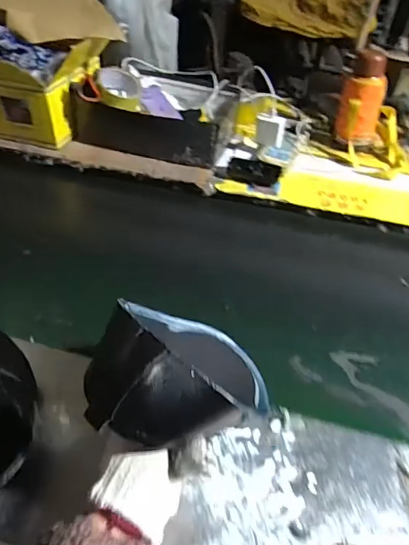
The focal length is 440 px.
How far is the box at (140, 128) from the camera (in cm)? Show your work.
Endpoints: (70, 114), (216, 142)
Real size ≈ 33.6 cm
Size in the image = √((216 − 70)² + (142 − 114)²) = 149 px
Distance = focal length × real size ÷ size in the image = 440 × 33.6 ÷ 149 = 99.2 cm
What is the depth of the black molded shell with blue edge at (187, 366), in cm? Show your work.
Endpoints: (96, 346), (267, 411)
Real size ≈ 19.8 cm
Size in the image = √((267 − 96)² + (411 − 346)²) = 183 px
Distance = focal length × real size ÷ size in the image = 440 × 19.8 ÷ 183 = 47.6 cm
